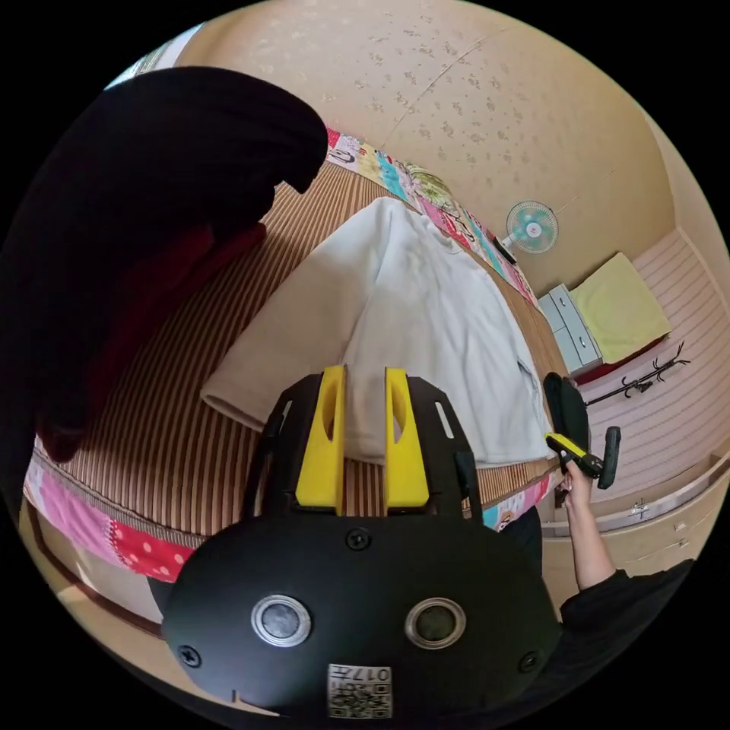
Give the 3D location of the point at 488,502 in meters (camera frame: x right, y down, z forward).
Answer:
(0.194, 0.206, 0.275)

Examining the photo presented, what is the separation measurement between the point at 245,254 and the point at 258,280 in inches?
2.04

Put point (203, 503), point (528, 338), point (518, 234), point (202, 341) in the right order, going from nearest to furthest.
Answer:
1. point (203, 503)
2. point (202, 341)
3. point (528, 338)
4. point (518, 234)

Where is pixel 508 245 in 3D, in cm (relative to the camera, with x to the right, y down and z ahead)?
(108.7, -97.6, 127.1)

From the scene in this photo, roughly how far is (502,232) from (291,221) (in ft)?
6.15

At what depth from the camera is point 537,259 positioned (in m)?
1.53

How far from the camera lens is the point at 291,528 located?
0.05 metres

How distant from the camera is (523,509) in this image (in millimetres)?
323

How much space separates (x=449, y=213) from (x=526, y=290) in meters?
0.74

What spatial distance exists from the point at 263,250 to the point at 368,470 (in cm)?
30.5

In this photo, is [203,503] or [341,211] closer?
[203,503]

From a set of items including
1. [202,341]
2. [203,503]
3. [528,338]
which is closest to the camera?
[203,503]

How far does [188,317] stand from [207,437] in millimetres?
125

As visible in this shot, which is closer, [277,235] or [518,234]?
[277,235]

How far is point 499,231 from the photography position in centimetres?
134.8

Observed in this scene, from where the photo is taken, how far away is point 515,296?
2.909ft

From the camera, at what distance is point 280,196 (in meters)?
0.31

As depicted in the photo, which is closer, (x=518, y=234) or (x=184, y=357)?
(x=184, y=357)

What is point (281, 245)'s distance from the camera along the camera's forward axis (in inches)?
10.43

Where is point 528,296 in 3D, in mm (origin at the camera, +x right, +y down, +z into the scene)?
(1024, -483, 1091)

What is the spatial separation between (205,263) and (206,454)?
0.632 feet

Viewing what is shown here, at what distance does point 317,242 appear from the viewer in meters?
0.30

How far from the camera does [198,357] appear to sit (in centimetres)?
16.7
